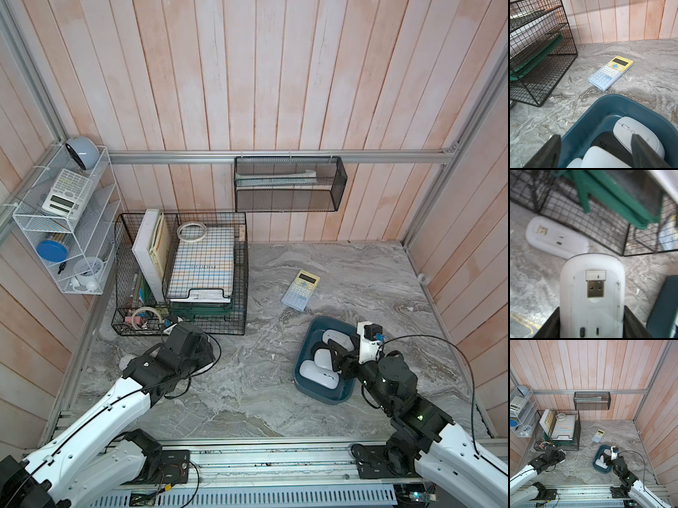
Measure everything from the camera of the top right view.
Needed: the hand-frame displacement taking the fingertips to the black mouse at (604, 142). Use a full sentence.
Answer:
Using the gripper's own axes, the move from the fingertips to the black mouse at (604, 142) is 1.5 cm to the right, 11.6 cm down and 7.8 cm forward.
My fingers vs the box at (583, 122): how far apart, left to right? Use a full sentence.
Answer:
Lining my fingers up with the box at (583, 122) takes a sideways move of 3.0 cm to the left.
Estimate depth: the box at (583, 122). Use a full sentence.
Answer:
The distance between the lens and the box at (583, 122) is 22.1 cm.
